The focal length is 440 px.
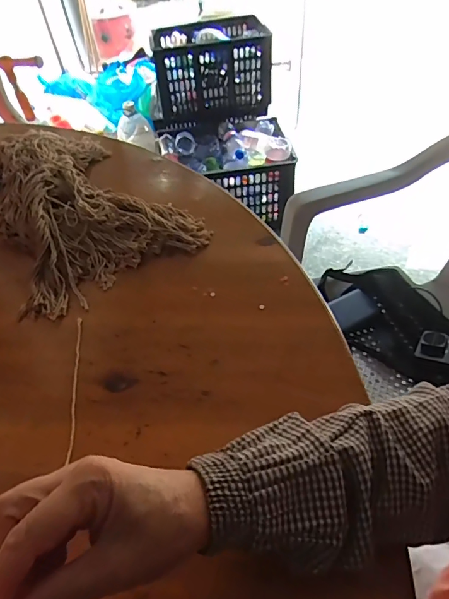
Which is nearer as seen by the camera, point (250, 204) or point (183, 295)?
point (183, 295)

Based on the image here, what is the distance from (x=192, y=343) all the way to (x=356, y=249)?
4.281ft

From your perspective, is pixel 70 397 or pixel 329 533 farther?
pixel 70 397

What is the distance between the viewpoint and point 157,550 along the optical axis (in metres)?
0.224

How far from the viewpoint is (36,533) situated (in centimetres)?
20.6

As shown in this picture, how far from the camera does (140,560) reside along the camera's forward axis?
8.66 inches

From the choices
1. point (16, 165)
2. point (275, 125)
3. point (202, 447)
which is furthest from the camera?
point (275, 125)

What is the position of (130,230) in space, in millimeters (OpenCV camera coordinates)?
(-117, -87, 543)

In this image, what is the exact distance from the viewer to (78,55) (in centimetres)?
249.5

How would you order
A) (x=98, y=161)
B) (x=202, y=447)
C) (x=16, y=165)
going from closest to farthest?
(x=202, y=447)
(x=16, y=165)
(x=98, y=161)

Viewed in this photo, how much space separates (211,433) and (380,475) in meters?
0.148

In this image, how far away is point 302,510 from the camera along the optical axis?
0.265 m

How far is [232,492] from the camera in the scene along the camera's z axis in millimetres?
253

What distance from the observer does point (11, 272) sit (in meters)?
0.530

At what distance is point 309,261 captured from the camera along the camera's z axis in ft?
5.166

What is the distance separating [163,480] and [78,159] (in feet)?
1.818

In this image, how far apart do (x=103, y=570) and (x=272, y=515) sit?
0.315 feet

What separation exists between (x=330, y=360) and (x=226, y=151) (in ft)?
4.384

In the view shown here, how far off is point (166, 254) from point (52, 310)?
147 millimetres

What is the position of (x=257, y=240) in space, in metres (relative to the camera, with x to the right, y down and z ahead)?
(0.040, -0.072, 0.529)

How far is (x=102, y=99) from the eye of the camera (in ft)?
6.640

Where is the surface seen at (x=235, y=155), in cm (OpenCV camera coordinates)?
(3.9, -52.3, 158.1)

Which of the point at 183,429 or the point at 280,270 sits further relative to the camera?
the point at 280,270
